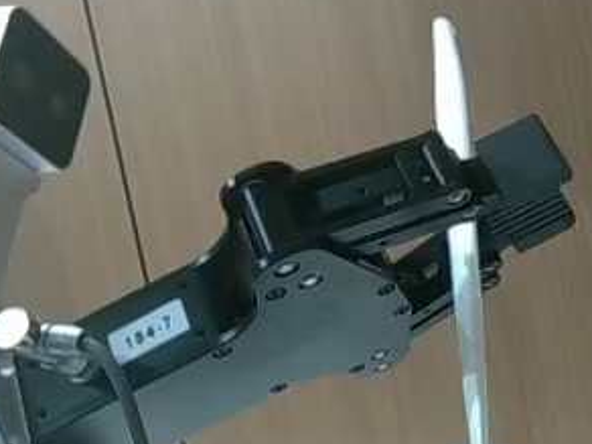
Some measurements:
distance from camera to the spot at pixel (x=495, y=414)?
38.0 cm.

How much farther away does the spot at pixel (x=57, y=193) sit than the spot at pixel (x=513, y=29)?
30.1 cm.

Tell me how far into the scene the spot at pixel (x=92, y=185) sits, measured from the camera.
61.3 cm.

What is the distance between the camera and the spot at pixel (x=274, y=416)?
49.9 cm.

please estimate depth for the spot at pixel (x=495, y=382)
37.8 cm.

How far from the camera would you say the spot at pixel (x=224, y=136) is?
50.0 cm.

